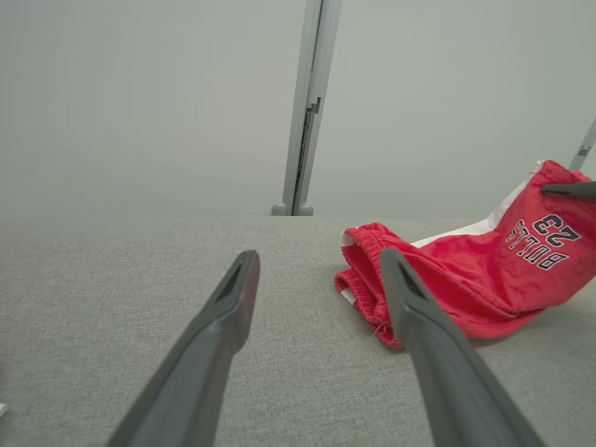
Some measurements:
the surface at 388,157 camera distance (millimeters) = 784
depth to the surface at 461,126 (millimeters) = 790
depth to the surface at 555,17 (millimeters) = 696
